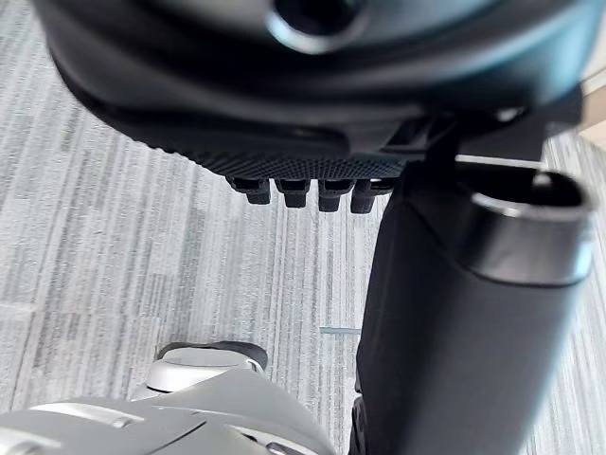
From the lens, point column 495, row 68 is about 3.9 centimeters away.
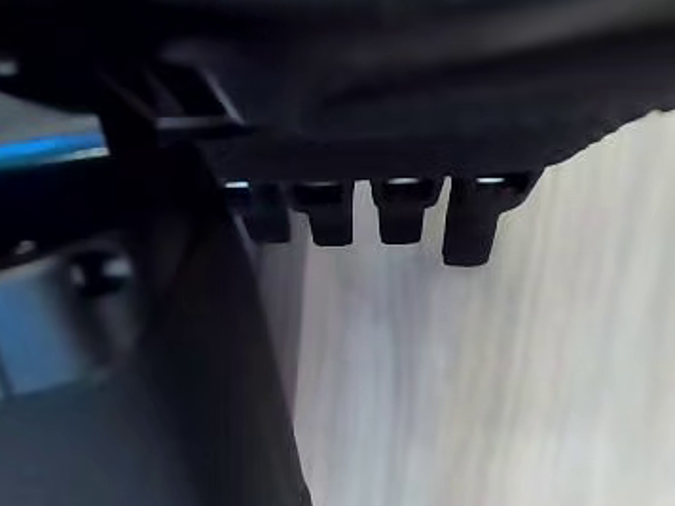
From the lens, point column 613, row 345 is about 15.6 centimeters away.
